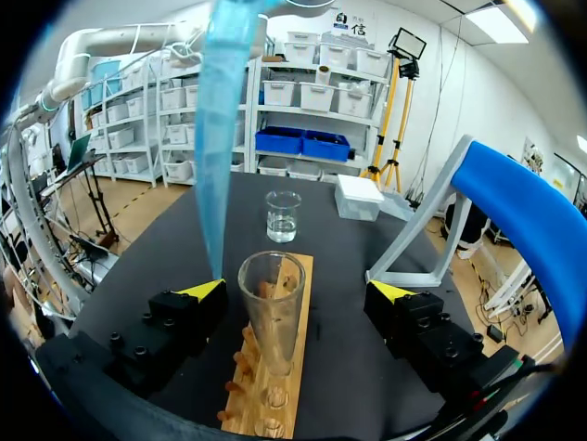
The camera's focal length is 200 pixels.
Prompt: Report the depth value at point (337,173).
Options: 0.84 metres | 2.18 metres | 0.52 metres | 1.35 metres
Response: 2.18 metres

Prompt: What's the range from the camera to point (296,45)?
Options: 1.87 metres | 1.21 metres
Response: 1.21 metres

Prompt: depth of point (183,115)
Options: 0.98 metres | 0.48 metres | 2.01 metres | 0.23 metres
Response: 2.01 metres

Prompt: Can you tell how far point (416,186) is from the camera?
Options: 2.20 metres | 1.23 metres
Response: 2.20 metres

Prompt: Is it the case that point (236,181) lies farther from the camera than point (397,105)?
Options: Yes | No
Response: No

